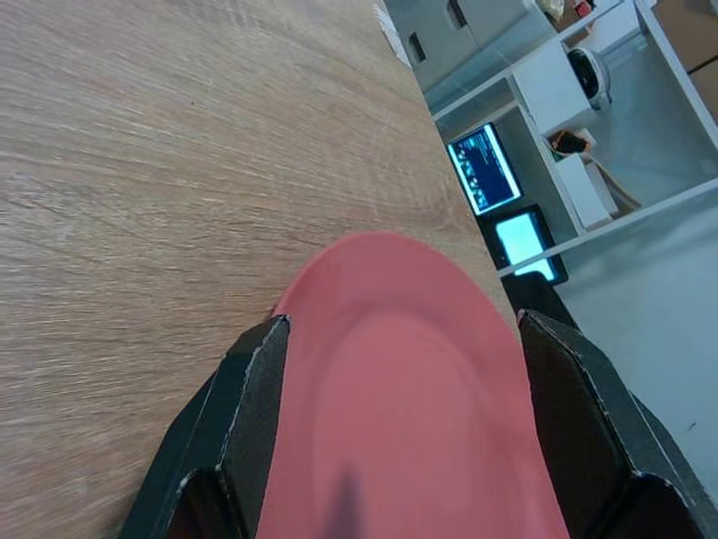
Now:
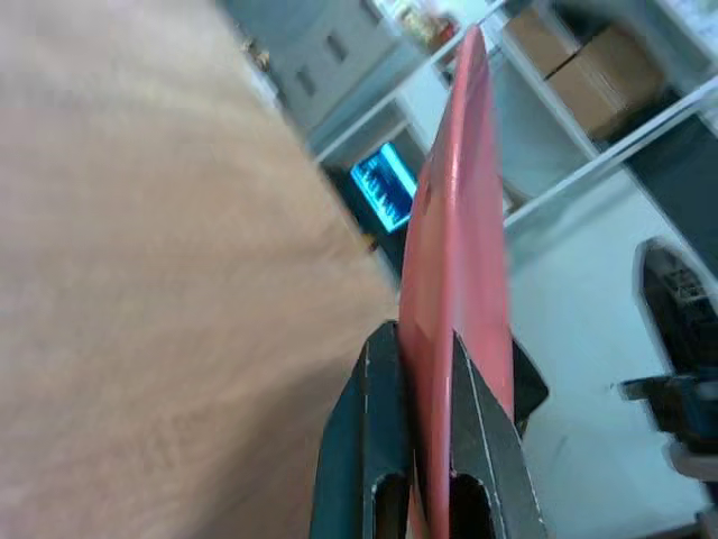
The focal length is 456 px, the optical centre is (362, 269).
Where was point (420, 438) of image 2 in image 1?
on the gripper
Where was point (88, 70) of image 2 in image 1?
out of view
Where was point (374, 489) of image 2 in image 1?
on the gripper
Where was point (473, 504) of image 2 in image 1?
on the gripper
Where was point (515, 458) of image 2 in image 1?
on the gripper
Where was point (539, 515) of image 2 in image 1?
on the gripper
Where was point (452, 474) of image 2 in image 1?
on the gripper
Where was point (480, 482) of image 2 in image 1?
on the gripper
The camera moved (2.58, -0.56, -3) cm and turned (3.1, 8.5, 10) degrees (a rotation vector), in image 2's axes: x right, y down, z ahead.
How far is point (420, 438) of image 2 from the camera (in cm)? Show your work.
Same point in image 1: it moves with the camera, so can't triangulate
Estimated depth ≈ 7.2 cm
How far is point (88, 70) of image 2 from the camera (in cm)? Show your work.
Same point in image 1: out of view, so can't triangulate
Estimated depth ≈ 23.3 cm
